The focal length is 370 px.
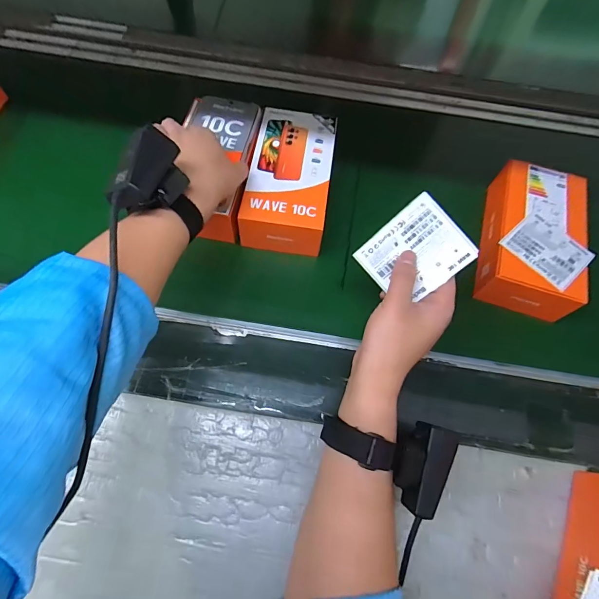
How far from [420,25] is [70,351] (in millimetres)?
2416

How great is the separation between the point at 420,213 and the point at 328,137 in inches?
8.54

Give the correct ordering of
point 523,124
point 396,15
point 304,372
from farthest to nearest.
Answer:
point 396,15 > point 523,124 > point 304,372

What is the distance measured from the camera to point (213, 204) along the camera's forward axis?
34.6 cm

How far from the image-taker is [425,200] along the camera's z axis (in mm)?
329

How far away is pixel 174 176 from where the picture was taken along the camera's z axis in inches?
11.76

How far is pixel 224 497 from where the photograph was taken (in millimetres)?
350

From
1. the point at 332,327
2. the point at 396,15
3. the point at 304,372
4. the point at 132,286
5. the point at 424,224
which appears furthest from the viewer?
the point at 396,15

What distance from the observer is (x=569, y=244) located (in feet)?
1.44

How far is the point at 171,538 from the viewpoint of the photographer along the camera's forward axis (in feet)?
1.11

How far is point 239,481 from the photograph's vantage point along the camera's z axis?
35.5 cm

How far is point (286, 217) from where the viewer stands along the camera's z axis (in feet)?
1.40

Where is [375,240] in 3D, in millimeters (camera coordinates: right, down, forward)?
(71, -55, 346)

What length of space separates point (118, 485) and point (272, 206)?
1.063 feet

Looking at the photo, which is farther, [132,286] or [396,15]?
[396,15]

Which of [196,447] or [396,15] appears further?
[396,15]

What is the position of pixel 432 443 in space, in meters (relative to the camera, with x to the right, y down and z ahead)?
(0.106, 0.116, 0.299)

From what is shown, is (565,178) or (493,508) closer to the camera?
(493,508)

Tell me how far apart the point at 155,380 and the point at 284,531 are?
0.623 ft

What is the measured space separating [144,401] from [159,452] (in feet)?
0.17

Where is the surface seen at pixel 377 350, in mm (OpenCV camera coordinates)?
(64, 42, 306)

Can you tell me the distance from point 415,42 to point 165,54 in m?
1.91

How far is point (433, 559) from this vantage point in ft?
1.12
